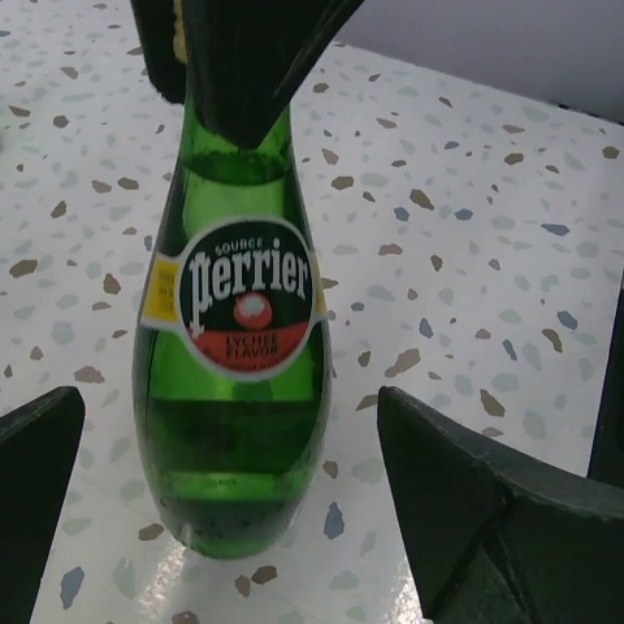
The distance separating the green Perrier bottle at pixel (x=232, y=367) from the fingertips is 0.018 m.
